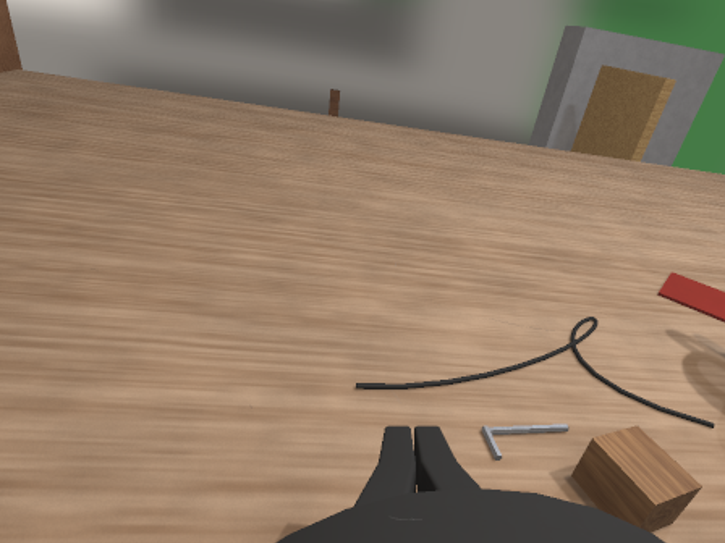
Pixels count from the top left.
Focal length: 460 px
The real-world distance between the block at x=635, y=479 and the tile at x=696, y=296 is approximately 31.0 cm.
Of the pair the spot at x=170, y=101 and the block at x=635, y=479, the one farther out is the spot at x=170, y=101.
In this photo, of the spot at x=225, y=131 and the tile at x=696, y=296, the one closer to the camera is the tile at x=696, y=296.
